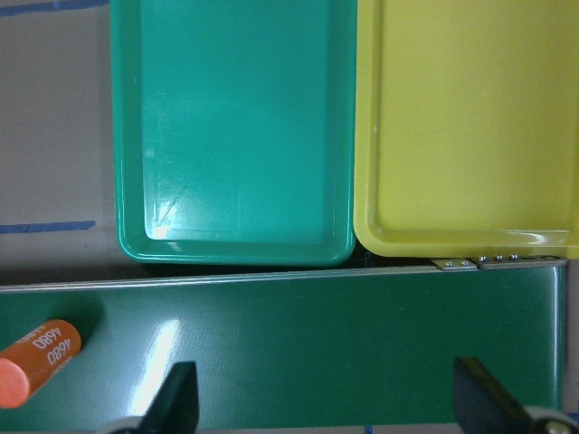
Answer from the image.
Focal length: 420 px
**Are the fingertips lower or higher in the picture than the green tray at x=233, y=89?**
lower

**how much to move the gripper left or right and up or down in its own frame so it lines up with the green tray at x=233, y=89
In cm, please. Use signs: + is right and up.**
(-7.4, 16.0)

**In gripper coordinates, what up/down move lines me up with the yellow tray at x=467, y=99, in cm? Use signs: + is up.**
14.8

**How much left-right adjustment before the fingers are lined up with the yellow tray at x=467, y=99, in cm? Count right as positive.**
16.8

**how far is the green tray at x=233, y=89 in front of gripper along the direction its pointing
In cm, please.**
30.5

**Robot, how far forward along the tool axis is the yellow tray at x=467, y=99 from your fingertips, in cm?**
29.2

